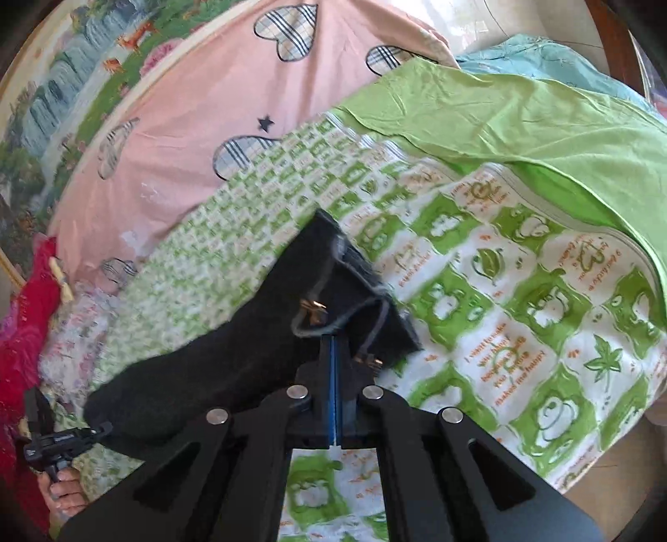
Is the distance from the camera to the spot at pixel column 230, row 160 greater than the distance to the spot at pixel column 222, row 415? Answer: yes
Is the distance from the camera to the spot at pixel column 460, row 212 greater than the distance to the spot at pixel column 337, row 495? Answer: yes
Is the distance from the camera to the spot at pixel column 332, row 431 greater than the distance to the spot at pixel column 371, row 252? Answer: no
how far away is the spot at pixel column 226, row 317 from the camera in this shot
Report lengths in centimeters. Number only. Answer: 28.2
